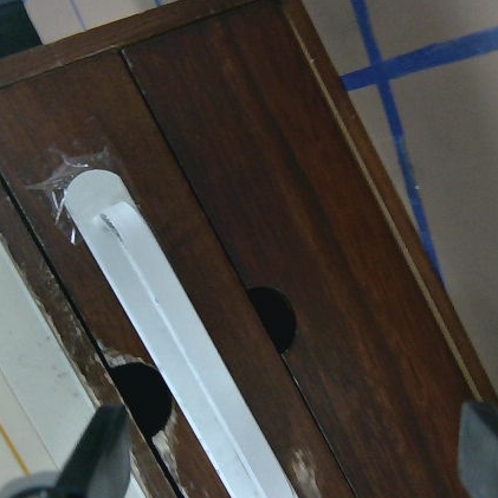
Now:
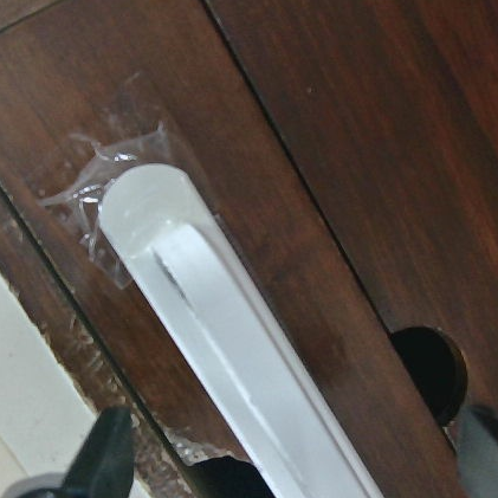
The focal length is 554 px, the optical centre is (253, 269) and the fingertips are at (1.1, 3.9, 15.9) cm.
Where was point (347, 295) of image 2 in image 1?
[219, 262]
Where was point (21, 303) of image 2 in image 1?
[9, 249]
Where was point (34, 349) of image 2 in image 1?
[13, 283]
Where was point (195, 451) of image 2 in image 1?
[117, 357]
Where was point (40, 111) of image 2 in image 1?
[31, 133]
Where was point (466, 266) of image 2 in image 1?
[295, 251]
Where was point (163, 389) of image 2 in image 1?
[98, 313]
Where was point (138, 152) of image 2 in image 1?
[91, 162]
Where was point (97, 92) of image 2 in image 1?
[67, 126]
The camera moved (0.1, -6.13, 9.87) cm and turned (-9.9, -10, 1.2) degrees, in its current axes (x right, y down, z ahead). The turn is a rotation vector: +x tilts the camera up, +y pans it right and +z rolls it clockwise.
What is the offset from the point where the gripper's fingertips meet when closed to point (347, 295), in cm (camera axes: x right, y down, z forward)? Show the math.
Same point in image 1: (219, 262)
Lens distortion: small
Without the rotation = (219, 262) rotated by (9.9, 10, -1.2) degrees = (315, 164)
Disparity in y = 164 - 295 = -131 px
Pixels from centre = 164 - 269 = -105 px
Depth = (focal length × move down - pixels from centre × move ahead) / disparity = (554 × (-6.13) - (-105) × 9.87) / (-131) = (-3396.02 - (-1036.35)) / (-131) = -2359.67 / (-131) = 18.0 cm
Right of the camera = (x - centre x) × depth / focal length = (347 - 253) × 18.0 / 554 = 3.1 cm
Down from the camera = (y - centre y) × depth / focal length = (295 - 269) × 18.0 / 554 = 0.8 cm
From the fingertips = (right, down, depth) - fingertips = (3.1, 0.8, 18.0) - (1.1, 3.9, 15.9) = (2.0, -3.1, 2.1) cm
Between the fingers? no
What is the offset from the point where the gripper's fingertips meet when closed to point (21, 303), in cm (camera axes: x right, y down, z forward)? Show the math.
Same point in image 1: (9, 249)
Lens distortion: small
Without the rotation = (9, 249) rotated by (9.9, 10, -1.2) degrees = (112, 159)
Disparity in y = 159 - 303 = -144 px
Pixels from centre = 159 - 269 = -110 px
Depth = (focal length × move down - pixels from centre × move ahead) / disparity = (554 × (-6.13) - (-110) × 9.87) / (-144) = (-3396.02 - (-1085.7)) / (-144) = -2310.32 / (-144) = 16.0 cm
Right of the camera = (x - centre x) × depth / focal length = (21 - 253) × 16.0 / 554 = -6.7 cm
Down from the camera = (y - centre y) × depth / focal length = (303 - 269) × 16.0 / 554 = 1.0 cm
From the fingertips = (right, down, depth) - fingertips = (-6.7, 1.0, 16.0) - (1.1, 3.9, 15.9) = (-7.8, -2.9, 0.1) cm
Between the fingers? no
